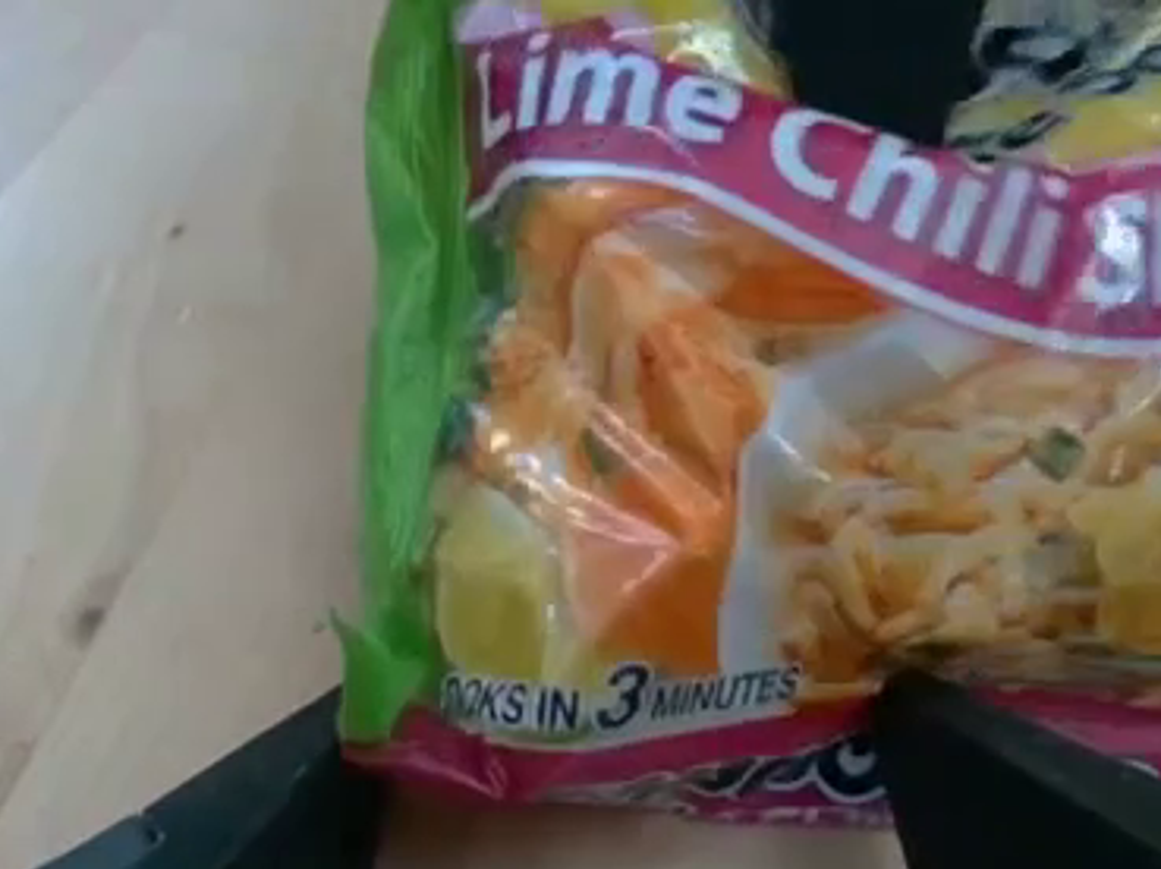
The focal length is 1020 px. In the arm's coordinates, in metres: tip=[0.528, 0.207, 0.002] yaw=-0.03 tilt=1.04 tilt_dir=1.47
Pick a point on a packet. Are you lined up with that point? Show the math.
Packet: at (851, 407)
Where the gripper would land, going straight down: (637, 737)
Offset right in the image: about 0.015 m
Offset up in the image: about 0.019 m
Image right, in the arm's axes = (cos(yaw), sin(yaw)) = (cos(-0.03), sin(-0.03)) = (1.000, -0.030)
Image up, in the arm's axes = (-sin(yaw), cos(yaw)) = (0.030, 1.000)
Move = offset right * image right + offset up * image up = 0.015 * (1.000, -0.030) + 0.019 * (0.030, 1.000) = (0.016, 0.019) m
Goal = tip + move = (0.528, 0.207) + (0.016, 0.019) = (0.544, 0.226) m
Distance to move = sqrt(0.016^2 + 0.019^2) = 0.025 m
Lined up (within 0.02 m)? 0.025 >= 0.02, so no
